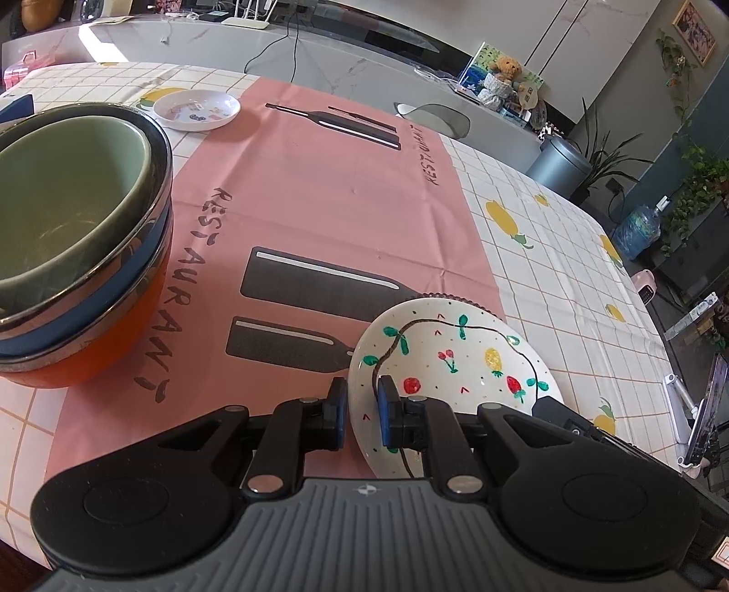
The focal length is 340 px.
Q1. I want to know how far the point at column 431, row 108 is from the camera.
A1. Somewhere near 1078 millimeters.

Q2. What is the Euclidean distance between the point at column 431, row 108 and the point at column 514, row 86?
A2. It comes to 621 millimeters.

Q3. How far does the point at column 498, row 119 lie from the point of view of this shot?
A3. That's 1297 millimeters.

Q4. What's the z-distance of the point at column 594, row 367 from the camera?
A4. It's 289 millimeters away.

Q5. Compared with the point at column 464, row 22, is the point at column 390, row 253 closer to the camera?
A5. Yep

